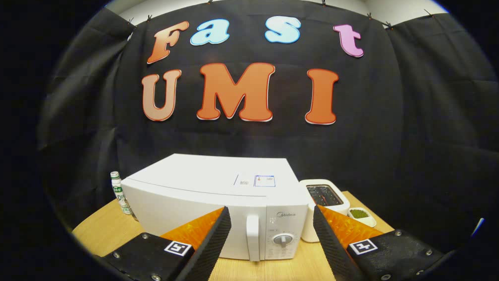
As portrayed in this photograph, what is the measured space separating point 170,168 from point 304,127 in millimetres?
542

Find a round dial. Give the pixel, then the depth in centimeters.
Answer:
(283, 241), 25.0 centimeters

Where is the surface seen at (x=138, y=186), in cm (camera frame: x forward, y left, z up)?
(25.7, 22.6, -10.3)

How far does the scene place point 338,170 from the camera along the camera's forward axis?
679mm

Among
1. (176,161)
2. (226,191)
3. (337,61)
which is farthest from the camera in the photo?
(337,61)

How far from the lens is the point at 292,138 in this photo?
0.675 meters

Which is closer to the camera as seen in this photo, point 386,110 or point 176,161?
point 176,161

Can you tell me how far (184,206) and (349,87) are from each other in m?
0.800

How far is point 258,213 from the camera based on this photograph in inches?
9.85

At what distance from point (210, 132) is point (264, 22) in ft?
2.210

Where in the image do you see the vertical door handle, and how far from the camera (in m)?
(252, 238), 0.245 m

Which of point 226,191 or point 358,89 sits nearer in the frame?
point 226,191

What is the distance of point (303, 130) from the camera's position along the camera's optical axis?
66.6 centimetres

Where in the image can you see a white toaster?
(323, 198)

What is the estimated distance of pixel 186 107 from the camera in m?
0.699

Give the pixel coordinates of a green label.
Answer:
[120,196]

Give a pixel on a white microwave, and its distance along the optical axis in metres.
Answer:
(206, 196), 0.254 metres

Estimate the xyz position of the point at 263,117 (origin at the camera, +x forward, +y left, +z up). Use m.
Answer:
(0.671, -0.056, 0.107)

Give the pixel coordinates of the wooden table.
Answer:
(246, 279)

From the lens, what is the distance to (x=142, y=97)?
2.379 ft

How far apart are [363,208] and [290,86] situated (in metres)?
0.638

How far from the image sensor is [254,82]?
2.124 feet

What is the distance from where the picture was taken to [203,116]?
0.695m
